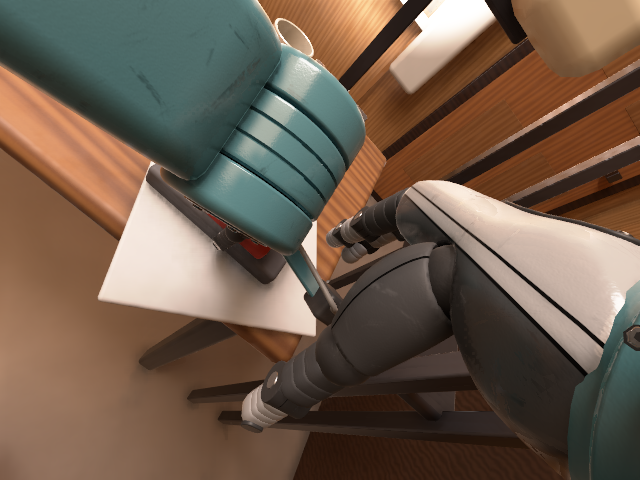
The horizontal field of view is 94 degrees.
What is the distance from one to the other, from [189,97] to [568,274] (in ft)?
0.316

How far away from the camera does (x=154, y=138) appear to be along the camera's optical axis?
0.080 metres

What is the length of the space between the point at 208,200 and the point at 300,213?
33 millimetres

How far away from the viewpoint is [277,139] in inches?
4.02

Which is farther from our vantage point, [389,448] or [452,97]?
[452,97]

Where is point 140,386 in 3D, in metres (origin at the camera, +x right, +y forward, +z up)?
(-0.514, 0.849, -0.420)

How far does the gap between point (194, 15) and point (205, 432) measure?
3.591 ft

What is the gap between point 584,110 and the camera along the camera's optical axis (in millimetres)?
488

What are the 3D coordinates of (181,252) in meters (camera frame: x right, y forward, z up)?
(-0.148, 0.317, -0.013)

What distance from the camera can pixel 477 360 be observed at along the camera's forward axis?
0.212ft

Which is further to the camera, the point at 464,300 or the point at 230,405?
the point at 230,405

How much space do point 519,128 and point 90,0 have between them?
1812 millimetres

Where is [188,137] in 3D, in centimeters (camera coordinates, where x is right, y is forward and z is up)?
(-3.8, 8.5, 2.9)

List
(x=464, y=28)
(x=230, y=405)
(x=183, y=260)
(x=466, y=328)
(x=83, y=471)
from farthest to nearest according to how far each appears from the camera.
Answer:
(x=464, y=28) > (x=230, y=405) > (x=83, y=471) > (x=183, y=260) > (x=466, y=328)

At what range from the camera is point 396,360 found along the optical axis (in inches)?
3.55

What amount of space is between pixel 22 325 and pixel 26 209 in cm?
33.0

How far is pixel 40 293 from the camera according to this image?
2.609 ft

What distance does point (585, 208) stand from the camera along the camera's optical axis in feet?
5.391

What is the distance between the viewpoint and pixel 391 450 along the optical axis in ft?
2.639

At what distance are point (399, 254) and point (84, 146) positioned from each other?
0.359 m

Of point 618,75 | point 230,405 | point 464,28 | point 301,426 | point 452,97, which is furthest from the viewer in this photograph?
point 452,97

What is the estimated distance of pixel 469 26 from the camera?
48.16 inches

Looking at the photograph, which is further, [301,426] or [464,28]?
[464,28]
